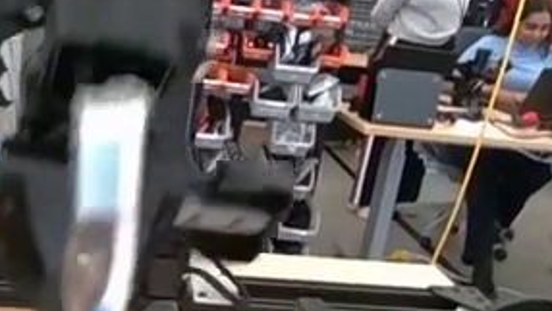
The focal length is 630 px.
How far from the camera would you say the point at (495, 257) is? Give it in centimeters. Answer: It's roughly 322.9 cm from the lens.
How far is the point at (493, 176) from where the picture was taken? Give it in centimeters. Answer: It's 296.1 cm away.
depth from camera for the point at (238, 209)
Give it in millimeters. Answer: Estimated at 286 mm.
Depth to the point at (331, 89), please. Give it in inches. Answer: Depth: 88.7 in.
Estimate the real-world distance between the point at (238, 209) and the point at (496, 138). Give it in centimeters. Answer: Estimated: 219.3 cm.
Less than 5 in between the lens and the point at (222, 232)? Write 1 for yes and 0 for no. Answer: 0
